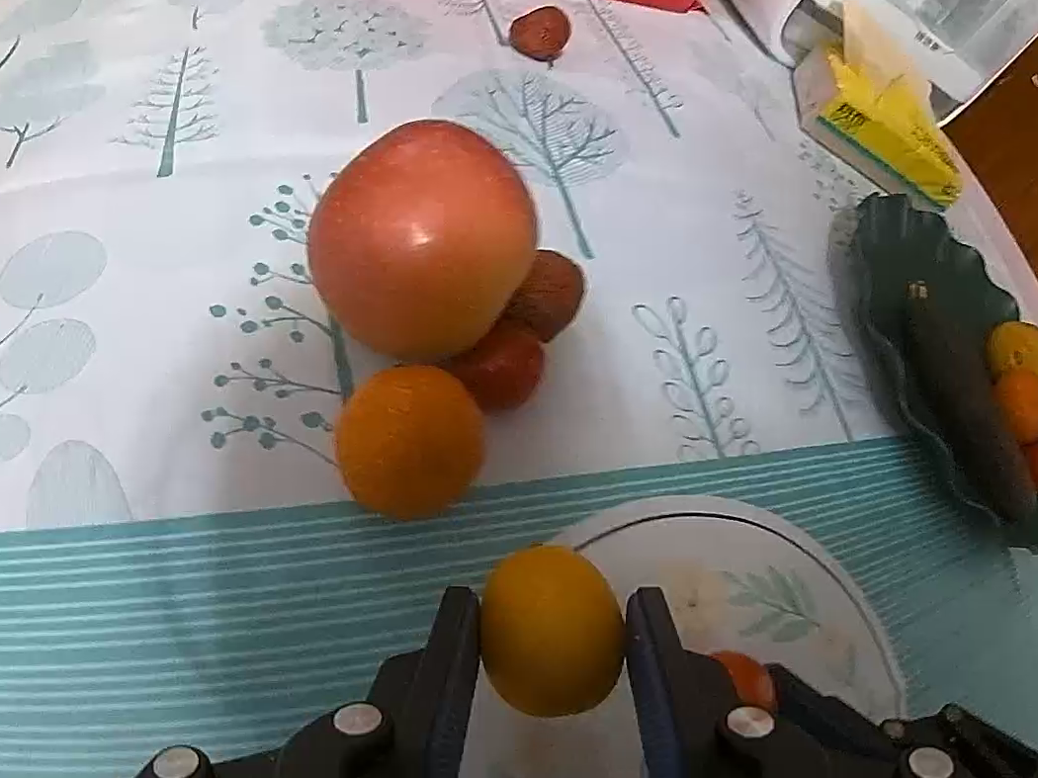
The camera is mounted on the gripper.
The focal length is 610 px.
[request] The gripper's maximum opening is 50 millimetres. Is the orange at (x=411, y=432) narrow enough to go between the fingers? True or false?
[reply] True.
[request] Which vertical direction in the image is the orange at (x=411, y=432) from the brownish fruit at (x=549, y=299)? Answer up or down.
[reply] down
